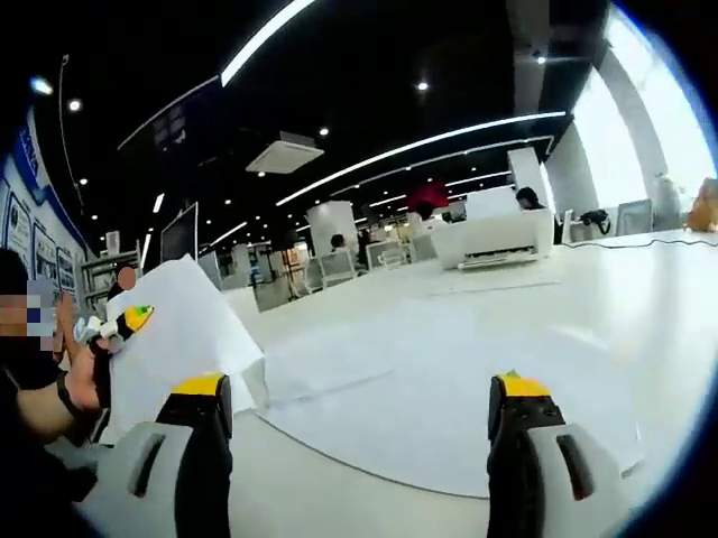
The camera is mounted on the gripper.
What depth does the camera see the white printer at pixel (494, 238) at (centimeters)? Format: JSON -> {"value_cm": 65}
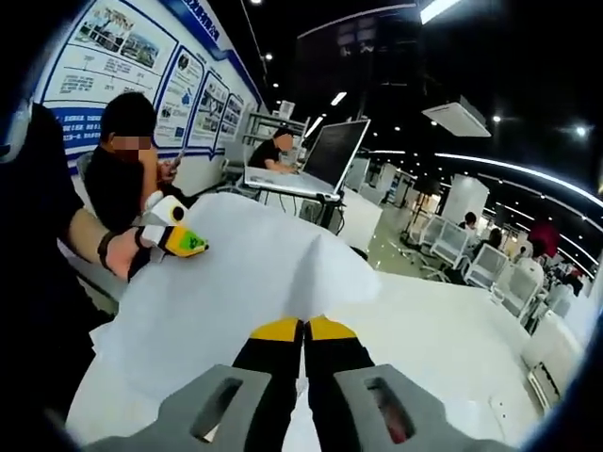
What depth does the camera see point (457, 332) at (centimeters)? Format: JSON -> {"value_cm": 30}
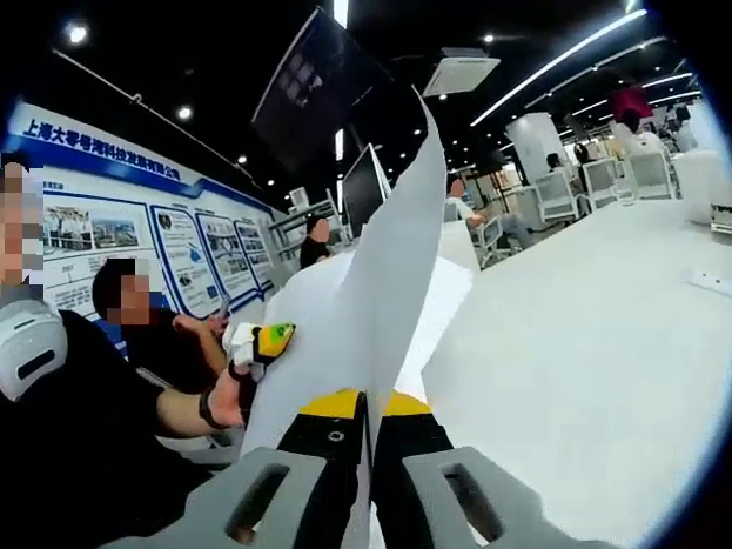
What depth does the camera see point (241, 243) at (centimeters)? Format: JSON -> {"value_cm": 320}
